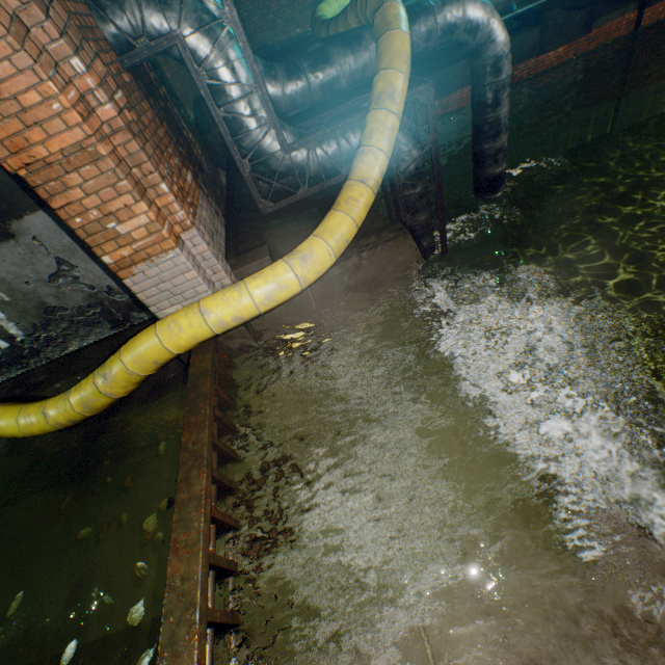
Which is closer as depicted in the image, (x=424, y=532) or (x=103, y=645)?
(x=424, y=532)

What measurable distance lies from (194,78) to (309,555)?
16.0 ft

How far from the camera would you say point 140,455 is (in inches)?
150

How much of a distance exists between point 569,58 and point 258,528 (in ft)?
49.7

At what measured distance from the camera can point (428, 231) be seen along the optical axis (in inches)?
230

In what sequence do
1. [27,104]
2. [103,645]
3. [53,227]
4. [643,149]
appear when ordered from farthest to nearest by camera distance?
[643,149] → [53,227] → [103,645] → [27,104]

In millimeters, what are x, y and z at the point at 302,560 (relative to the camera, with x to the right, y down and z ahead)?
(-221, 1700, 2479)

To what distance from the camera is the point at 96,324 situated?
14.0 feet

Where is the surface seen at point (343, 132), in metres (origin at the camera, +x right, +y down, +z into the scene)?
(0.15, -2.73, 4.54)

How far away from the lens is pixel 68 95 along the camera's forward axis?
2.32 metres

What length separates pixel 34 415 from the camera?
3.90m

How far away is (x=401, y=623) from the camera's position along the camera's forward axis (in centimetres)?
203

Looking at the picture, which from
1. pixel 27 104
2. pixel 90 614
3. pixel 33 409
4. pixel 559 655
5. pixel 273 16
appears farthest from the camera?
pixel 273 16

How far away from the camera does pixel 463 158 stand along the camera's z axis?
11.8 meters

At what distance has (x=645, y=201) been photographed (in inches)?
434

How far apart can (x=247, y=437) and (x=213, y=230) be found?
272cm

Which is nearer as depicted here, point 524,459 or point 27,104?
point 27,104

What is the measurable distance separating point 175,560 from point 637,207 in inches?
601

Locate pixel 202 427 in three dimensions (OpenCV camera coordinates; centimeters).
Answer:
(-110, 81, 282)

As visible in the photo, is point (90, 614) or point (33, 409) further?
point (33, 409)

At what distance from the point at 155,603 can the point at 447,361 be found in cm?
346

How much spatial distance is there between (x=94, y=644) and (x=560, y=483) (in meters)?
3.65

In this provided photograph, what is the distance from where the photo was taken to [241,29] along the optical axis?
3.53 m
